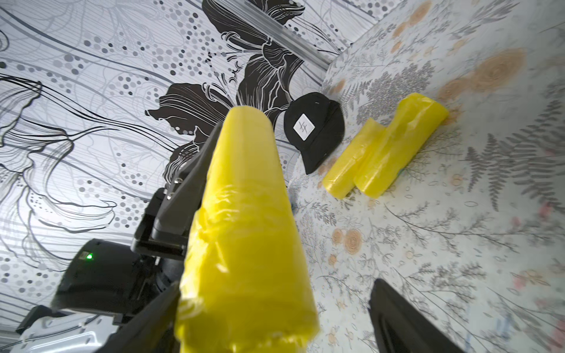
**Question:** Still short of the yellow roll near x=420, y=114 after the jaws advance 10 centimetres straight ahead?
**Answer:** yep

**Question:** How far must I translate sideways so my jaws align with the yellow roll near x=420, y=114?
**Answer:** right by 17.1 centimetres

**Question:** Wrist camera view: which way, up or down, to aim the gripper at the yellow roll near x=420, y=114?
**Answer:** up

